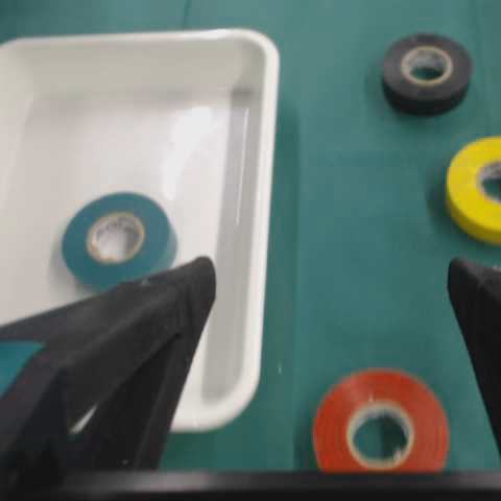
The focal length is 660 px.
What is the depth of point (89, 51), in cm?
49.5
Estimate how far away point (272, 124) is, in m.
0.447
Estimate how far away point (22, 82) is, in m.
0.509
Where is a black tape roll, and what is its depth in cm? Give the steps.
Position in the image: (428, 68)
Edges: (383, 74), (471, 74)
Size in pixels = 471 - 383 = 88 px
Actual size ≈ 6.4 cm
Depth = focal length × actual size / size in pixels = 660 × 6.4 / 88 = 48.0 cm
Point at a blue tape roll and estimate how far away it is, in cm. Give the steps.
Position in the image: (119, 240)
Edges: (63, 257), (168, 221)
Size in pixels = √((168 - 63)² + (257 - 221)²) = 111 px
Actual size ≈ 7.0 cm
Depth = focal length × actual size / size in pixels = 660 × 7.0 / 111 = 41.6 cm
